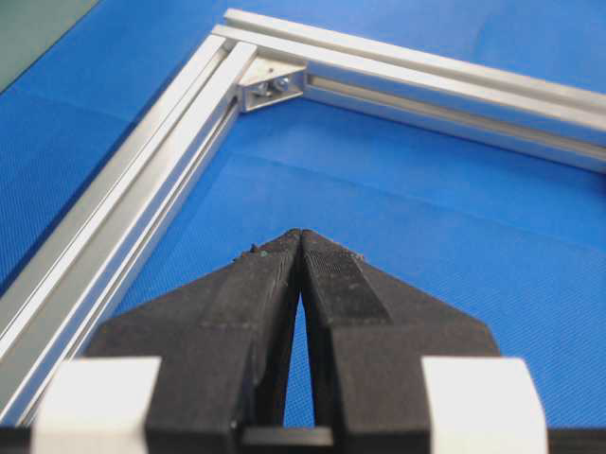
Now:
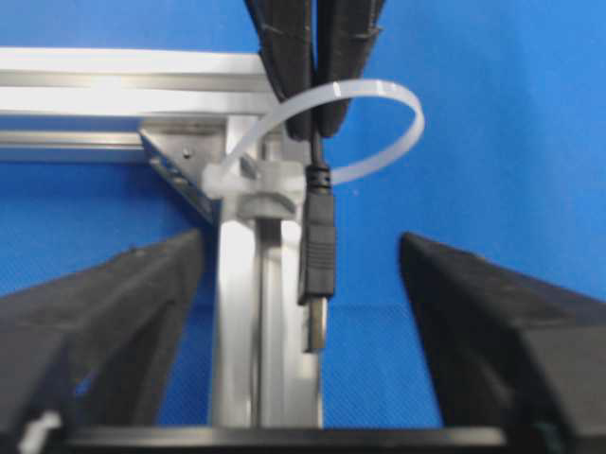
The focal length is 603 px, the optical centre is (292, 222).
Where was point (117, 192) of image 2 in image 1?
[587, 186]
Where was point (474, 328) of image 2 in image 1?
on the gripper
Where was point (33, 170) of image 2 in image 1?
[528, 160]
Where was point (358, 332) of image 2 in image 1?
out of view
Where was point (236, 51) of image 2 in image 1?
out of view
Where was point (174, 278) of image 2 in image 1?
on the gripper
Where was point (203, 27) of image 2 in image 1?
out of view
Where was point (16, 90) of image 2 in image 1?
[551, 104]
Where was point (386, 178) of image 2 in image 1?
out of view
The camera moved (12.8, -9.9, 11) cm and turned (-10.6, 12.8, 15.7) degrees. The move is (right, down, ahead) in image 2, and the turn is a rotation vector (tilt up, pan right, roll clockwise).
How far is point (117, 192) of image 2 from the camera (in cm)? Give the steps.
Match in image 1: (587, 186)
Lens distortion: small
With the camera's turn undone = (587, 186) rotated by (10.6, -12.8, -15.7) degrees = (409, 21)
Shift in x = 409 - 117 = 292 px
Pixels from centre = 409 - 292 = 117 px
Depth = (focal length * move right - pixels from centre * move ahead) / shift = (603 * 12.8 - 117 * 11) / 292 = (7718.4 - 1287) / 292 = 6431.4 / 292 = 22.0 cm
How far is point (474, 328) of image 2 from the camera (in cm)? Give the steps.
Match in image 1: it moves with the camera, so can't triangulate
Depth by eye ~ 10.2 cm
